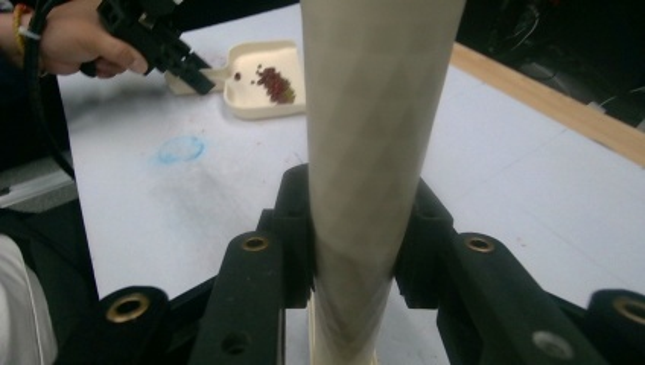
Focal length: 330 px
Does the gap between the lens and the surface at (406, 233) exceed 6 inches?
nope
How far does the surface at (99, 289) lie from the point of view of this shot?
roughly 25.7 centimetres
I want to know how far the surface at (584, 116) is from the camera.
roughly 42.8 centimetres
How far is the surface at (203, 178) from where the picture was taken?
roughly 33.5 centimetres
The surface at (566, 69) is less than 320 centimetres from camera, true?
yep
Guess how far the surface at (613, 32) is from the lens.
roughly 140.9 centimetres
